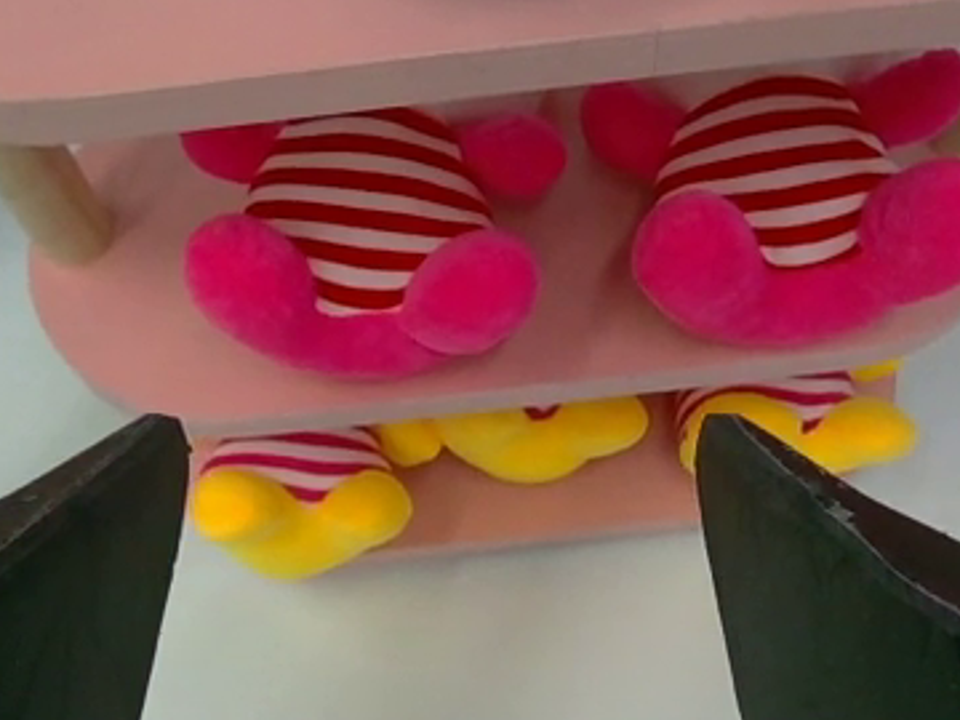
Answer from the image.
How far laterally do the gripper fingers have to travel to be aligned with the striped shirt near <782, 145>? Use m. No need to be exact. 0.11 to the right
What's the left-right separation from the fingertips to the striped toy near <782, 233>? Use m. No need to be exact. 0.11 to the right
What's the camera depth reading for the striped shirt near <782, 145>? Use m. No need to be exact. 0.34
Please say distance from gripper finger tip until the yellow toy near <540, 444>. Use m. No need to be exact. 0.34
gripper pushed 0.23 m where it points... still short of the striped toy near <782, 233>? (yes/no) No.
